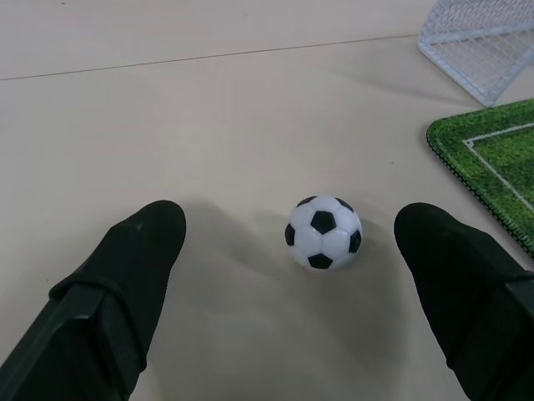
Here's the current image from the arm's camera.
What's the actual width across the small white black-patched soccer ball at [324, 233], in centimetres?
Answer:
About 2.3 cm.
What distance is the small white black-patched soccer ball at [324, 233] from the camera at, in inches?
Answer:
About 3.8 in.
